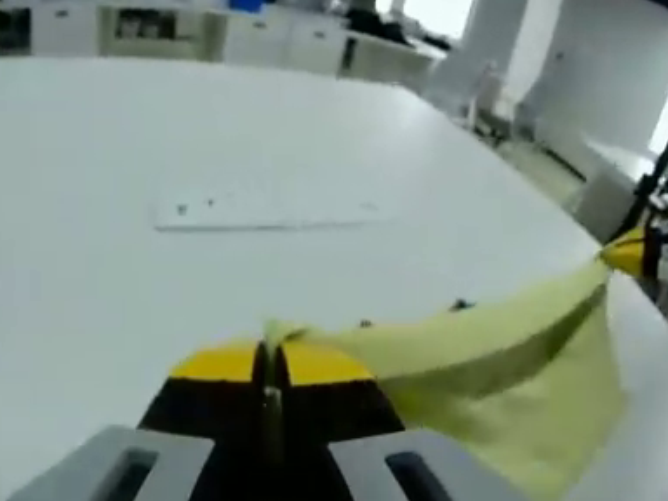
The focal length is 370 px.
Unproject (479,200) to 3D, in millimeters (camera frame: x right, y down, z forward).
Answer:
(238, -71, 563)

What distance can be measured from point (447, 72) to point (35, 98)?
244.1cm

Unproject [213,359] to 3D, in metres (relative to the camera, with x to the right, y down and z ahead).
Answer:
(-0.034, 0.033, 0.102)

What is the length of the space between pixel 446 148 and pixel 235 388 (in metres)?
0.712

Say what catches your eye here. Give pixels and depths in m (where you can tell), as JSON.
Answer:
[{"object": "yellow-green garment", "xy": [487, 369]}, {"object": "white table", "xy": [44, 247], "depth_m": 0.239}, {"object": "pale rectangular template", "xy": [265, 207], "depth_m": 0.381}]

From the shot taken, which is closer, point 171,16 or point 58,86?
point 58,86

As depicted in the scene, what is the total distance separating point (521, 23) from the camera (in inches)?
126.55

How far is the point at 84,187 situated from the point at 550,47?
17.776 ft

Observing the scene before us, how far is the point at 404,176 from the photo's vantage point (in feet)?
1.793

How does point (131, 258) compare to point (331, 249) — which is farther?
point (331, 249)

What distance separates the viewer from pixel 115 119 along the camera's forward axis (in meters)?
0.432

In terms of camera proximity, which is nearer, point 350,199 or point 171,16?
point 350,199

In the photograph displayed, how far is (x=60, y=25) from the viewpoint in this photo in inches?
50.29

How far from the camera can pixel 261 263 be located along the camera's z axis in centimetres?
31.9

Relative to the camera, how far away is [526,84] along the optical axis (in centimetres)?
375.2

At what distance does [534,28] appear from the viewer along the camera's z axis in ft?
10.785

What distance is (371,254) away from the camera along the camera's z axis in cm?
37.7

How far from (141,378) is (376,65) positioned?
3.596 meters
